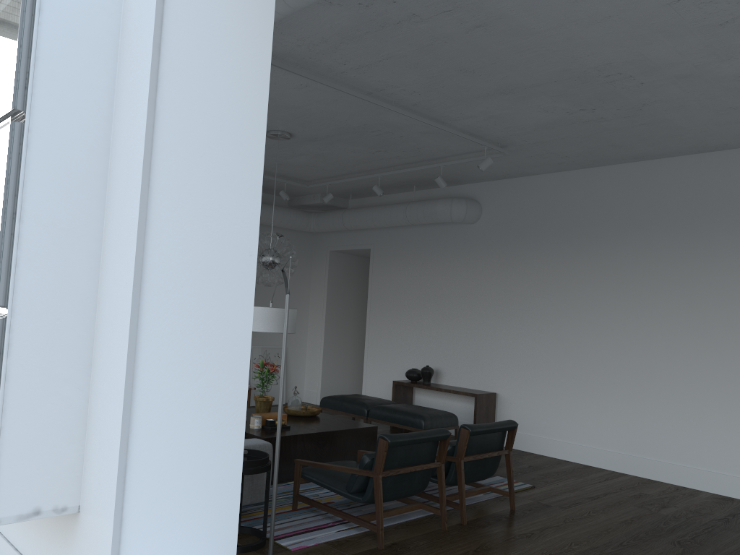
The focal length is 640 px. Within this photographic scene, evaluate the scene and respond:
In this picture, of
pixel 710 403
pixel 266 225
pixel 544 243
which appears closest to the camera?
pixel 710 403

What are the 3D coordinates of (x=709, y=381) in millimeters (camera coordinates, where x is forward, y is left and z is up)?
(6041, -3198, -984)

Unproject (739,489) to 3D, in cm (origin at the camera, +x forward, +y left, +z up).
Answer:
(577, -333, -191)

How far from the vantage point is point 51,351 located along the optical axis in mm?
2575

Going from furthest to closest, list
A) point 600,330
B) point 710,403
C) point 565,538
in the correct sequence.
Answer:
point 600,330 > point 710,403 > point 565,538

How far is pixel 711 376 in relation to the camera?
6032mm

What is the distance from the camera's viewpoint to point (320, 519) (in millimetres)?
4473

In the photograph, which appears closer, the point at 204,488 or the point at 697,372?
the point at 204,488

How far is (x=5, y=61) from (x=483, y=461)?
44.4ft

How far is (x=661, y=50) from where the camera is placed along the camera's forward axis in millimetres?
4048

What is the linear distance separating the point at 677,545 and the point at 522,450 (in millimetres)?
3007

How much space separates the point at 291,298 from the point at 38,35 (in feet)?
25.4

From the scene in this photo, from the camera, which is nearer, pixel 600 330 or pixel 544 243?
pixel 600 330

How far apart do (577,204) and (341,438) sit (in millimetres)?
3703

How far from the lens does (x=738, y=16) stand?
356 cm

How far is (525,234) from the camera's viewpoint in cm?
762

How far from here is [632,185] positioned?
22.1ft

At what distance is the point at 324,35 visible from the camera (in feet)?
13.5

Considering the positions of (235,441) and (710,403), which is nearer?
(235,441)

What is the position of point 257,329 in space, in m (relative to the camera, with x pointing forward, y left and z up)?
(5.11, 0.90, -0.42)

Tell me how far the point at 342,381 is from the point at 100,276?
791 centimetres

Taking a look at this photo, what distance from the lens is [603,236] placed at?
6916mm

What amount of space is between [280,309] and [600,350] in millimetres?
3640
